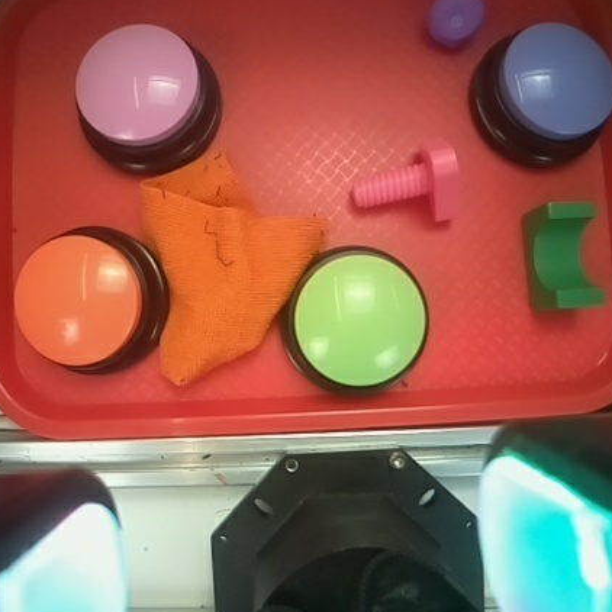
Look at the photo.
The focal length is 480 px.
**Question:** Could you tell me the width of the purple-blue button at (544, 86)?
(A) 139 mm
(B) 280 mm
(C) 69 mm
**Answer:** C

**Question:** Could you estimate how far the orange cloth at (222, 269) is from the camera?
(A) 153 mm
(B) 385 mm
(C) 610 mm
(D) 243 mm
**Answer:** D

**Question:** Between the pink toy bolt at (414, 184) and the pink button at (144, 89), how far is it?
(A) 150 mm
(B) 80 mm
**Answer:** A

